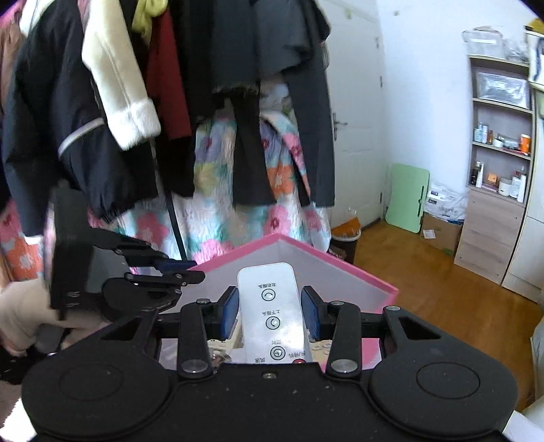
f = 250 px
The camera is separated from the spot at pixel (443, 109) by 149.6 centimeters.
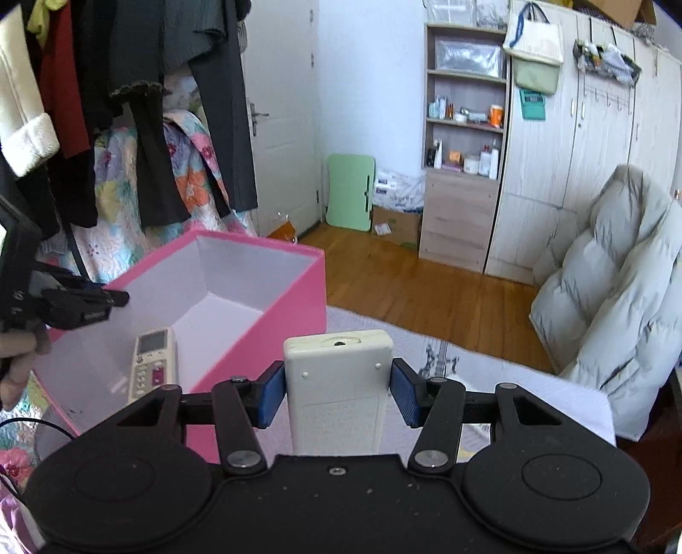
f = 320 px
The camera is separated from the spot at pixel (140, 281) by 33.7 centimeters.
